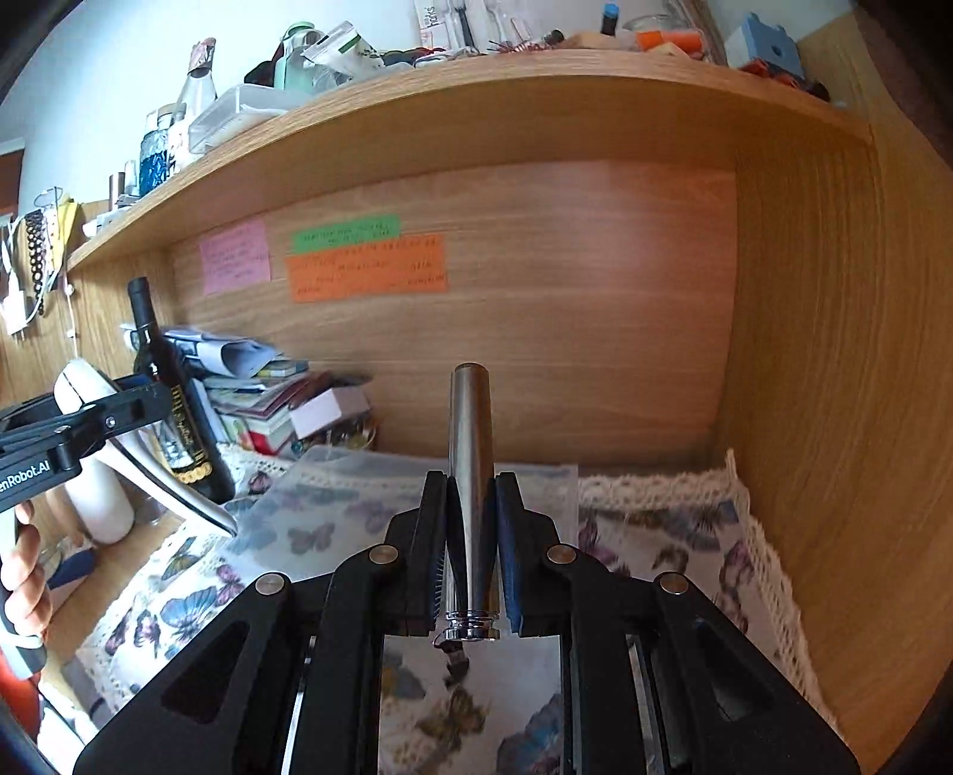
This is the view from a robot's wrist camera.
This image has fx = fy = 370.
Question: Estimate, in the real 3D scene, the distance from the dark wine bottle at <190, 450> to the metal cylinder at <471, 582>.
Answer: about 39.3cm

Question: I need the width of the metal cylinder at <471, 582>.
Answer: about 1.4cm

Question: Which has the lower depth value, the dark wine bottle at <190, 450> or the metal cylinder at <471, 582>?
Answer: the metal cylinder

